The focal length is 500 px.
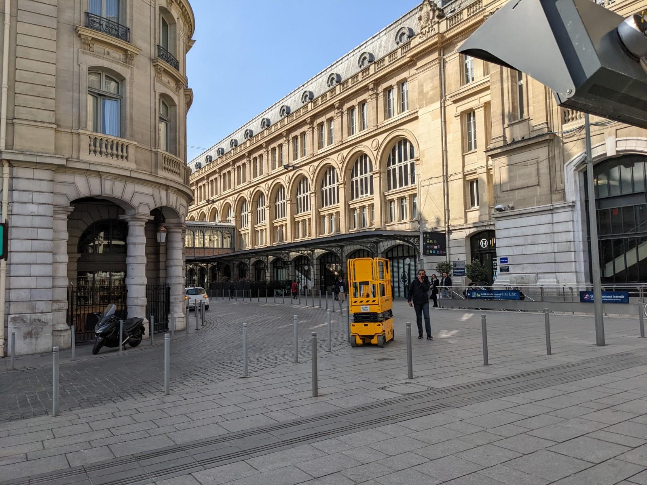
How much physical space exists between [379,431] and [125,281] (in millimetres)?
13461

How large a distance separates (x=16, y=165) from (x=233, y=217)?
5676cm

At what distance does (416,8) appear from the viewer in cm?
4197

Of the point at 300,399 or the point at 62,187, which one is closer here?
the point at 300,399

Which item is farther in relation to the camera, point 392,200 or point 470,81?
point 392,200

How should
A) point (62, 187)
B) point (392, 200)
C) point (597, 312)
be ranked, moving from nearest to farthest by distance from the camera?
point (597, 312) < point (62, 187) < point (392, 200)

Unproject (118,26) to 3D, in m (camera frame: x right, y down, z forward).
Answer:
(-6.69, -7.06, 16.17)

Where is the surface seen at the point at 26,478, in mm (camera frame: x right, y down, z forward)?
(-2762, 2195, 4598)

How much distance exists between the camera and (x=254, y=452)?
16.8ft

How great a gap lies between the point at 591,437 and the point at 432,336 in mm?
9344

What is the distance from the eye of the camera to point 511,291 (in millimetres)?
23203

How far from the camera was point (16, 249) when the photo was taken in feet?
43.4

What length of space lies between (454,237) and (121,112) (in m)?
25.2

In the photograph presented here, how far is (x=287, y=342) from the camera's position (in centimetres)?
1441

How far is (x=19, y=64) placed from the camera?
13.7 metres

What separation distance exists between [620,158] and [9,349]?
25.1 m

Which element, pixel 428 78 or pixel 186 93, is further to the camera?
pixel 428 78

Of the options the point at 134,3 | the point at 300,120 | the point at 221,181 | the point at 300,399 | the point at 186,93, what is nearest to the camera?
the point at 300,399

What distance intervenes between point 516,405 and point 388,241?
3353 centimetres

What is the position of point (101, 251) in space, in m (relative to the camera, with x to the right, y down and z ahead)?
(-7.97, 0.34, 17.77)

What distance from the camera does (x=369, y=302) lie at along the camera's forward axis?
41.2 ft

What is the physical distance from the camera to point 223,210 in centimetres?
7250

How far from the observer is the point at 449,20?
35.7 m
